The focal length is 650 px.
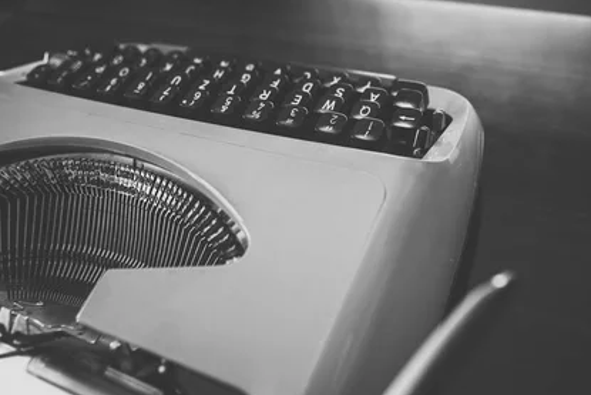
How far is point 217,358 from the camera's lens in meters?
0.32

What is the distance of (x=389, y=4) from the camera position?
0.61 meters

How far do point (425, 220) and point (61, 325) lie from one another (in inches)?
8.3

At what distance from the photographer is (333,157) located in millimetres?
384

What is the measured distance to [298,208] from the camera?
0.36 m

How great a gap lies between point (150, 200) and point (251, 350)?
0.50ft

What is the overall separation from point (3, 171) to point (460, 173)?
320 mm

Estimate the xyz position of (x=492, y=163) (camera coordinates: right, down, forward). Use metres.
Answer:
(0.14, -0.02, 0.46)

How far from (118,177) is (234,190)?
10 cm

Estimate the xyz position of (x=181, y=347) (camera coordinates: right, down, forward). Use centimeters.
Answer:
(-6, 7, 33)

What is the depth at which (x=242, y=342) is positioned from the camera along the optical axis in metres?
0.32

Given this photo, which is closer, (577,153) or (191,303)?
(191,303)

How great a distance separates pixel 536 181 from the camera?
17.5 inches

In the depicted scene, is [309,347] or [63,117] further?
[63,117]

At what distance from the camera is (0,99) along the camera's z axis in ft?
1.69

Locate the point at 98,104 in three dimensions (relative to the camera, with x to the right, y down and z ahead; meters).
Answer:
(-0.14, -0.07, 0.48)

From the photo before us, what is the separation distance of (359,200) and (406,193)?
26mm

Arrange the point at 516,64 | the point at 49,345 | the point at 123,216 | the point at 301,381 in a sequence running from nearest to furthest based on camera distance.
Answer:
the point at 301,381 < the point at 49,345 < the point at 123,216 < the point at 516,64

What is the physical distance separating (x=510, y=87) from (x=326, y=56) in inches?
6.6

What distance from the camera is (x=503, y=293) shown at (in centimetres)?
22

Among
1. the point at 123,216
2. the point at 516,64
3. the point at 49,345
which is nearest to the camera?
the point at 49,345

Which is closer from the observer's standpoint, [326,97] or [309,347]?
[309,347]

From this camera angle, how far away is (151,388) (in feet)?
1.09
